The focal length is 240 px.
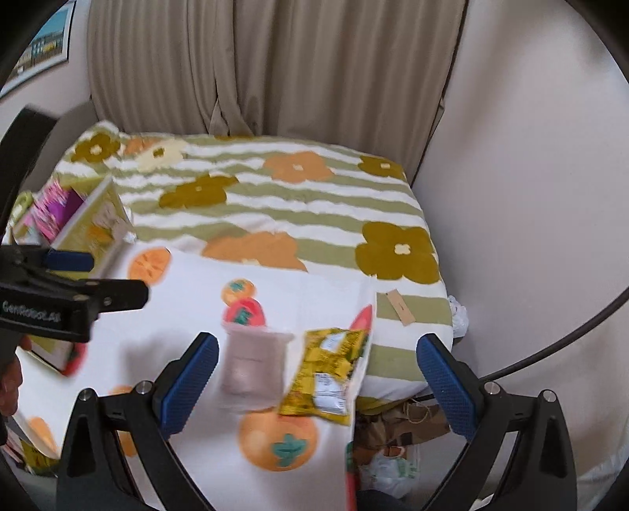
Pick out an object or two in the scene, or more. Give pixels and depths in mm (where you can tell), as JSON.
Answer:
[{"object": "mauve packet", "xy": [254, 362], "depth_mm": 241}, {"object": "wall", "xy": [531, 197]}, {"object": "green-striped flower blanket", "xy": [299, 204], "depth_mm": 789}, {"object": "gold packet", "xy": [330, 374], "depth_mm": 223}]

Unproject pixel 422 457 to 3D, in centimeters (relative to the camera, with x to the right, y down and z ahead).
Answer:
(42.1, 74.1, 65.4)

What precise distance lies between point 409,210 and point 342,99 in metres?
0.74

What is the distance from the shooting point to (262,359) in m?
0.24

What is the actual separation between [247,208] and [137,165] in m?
0.69

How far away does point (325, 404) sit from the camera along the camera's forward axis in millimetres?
200

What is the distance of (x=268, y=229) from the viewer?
0.69m

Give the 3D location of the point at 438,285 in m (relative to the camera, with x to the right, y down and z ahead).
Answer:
(0.336, 0.047, 0.598)

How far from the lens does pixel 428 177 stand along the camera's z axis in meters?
1.07

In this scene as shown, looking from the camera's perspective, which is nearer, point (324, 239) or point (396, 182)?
point (324, 239)

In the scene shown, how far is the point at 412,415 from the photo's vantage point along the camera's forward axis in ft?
1.96

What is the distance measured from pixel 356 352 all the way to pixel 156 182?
0.97 meters

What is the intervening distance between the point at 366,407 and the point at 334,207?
0.62 metres

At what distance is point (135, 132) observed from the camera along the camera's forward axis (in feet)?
3.53

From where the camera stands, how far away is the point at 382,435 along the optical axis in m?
0.61

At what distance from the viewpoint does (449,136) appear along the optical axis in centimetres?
85.0

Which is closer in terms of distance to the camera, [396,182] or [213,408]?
[213,408]

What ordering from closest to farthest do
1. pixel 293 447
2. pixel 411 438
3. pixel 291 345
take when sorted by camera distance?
pixel 293 447
pixel 291 345
pixel 411 438
